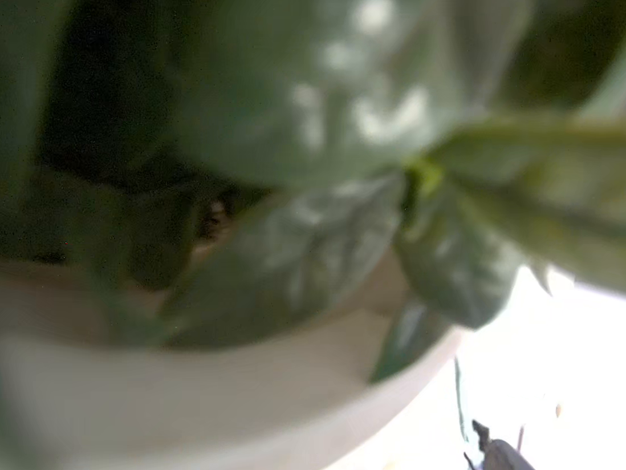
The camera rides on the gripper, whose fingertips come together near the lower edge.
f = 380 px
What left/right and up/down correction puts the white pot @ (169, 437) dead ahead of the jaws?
Left by 1.8 cm, up by 5.2 cm.

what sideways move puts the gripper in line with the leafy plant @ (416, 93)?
Right by 0.8 cm.

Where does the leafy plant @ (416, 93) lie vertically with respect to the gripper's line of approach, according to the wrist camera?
Up by 8.3 cm.

